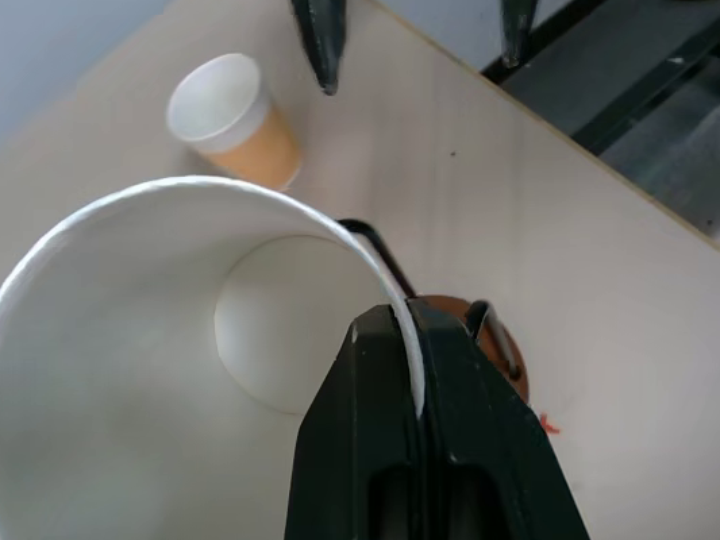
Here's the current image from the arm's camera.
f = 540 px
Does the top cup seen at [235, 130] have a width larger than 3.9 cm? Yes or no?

yes

